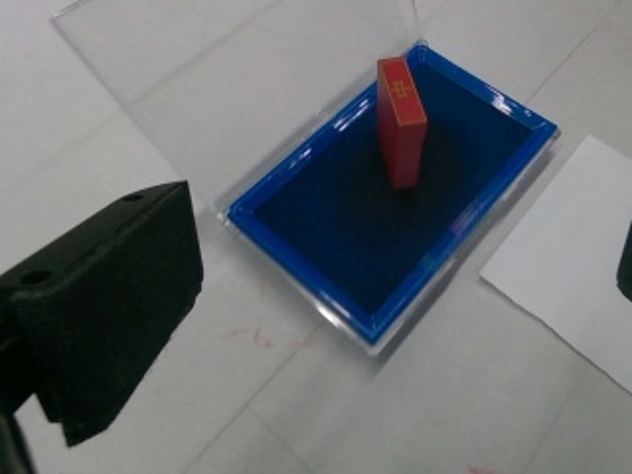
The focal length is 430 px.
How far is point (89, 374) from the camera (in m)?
0.061
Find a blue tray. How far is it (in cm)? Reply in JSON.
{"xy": [516, 178], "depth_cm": 18.9}
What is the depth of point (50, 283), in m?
0.055
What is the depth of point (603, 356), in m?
0.170
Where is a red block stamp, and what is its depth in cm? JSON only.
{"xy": [401, 123], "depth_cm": 14.6}
